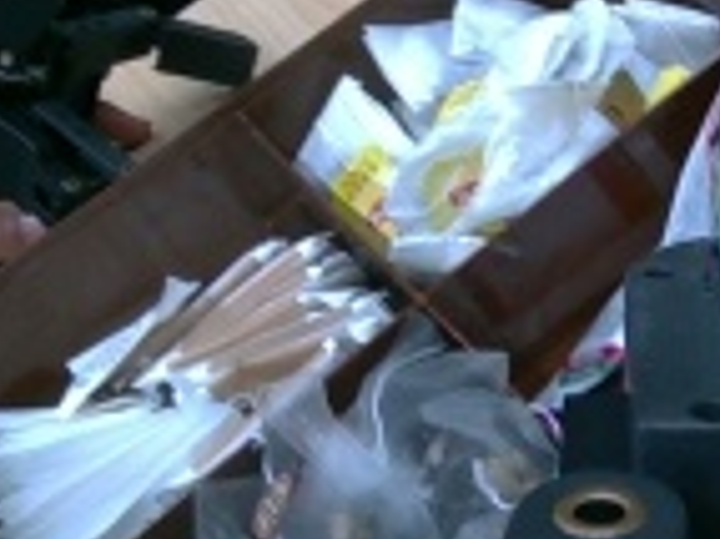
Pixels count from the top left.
real distance point (103, 198) to point (264, 118): 56 millimeters
real distance point (289, 204) to point (57, 536): 144 millimeters
real distance point (339, 304) to point (581, 153): 76 millimeters
excess range of point (264, 118) relative to point (57, 536): 86 millimeters
camera range to point (400, 22): 385 millimeters
nearer item, point (339, 304) vs point (103, 198): point (339, 304)
